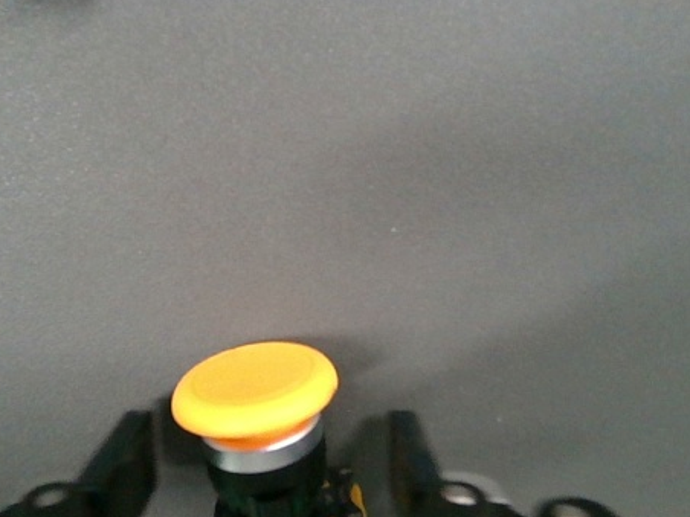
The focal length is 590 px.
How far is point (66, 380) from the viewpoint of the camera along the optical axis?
154 mm

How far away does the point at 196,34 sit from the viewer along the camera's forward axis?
142mm

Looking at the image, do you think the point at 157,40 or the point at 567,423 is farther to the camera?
the point at 567,423

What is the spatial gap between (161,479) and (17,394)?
0.149 feet

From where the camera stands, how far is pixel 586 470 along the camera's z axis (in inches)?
7.05

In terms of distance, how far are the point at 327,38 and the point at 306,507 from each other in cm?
11.4

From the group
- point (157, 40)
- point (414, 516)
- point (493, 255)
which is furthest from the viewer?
point (493, 255)

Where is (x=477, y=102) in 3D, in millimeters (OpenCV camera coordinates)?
(34, -40, 155)

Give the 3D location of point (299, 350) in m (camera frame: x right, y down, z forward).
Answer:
(-0.012, 0.023, 0.151)

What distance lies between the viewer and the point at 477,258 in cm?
16.3

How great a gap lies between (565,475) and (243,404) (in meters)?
0.104

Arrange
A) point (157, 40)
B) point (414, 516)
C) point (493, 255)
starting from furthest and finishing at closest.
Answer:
point (493, 255), point (157, 40), point (414, 516)

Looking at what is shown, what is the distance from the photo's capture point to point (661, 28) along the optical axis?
0.516 ft

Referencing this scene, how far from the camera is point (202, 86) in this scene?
144mm

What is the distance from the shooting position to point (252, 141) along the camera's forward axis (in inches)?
5.85

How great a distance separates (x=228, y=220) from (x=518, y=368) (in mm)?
90

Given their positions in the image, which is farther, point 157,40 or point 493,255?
point 493,255

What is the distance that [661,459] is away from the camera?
182 millimetres

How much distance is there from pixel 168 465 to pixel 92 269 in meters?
0.059

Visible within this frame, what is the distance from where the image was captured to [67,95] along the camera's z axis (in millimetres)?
140

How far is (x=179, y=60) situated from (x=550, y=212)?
105mm

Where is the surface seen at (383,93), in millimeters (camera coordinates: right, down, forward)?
(10, -42, 151)

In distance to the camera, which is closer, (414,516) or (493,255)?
(414,516)
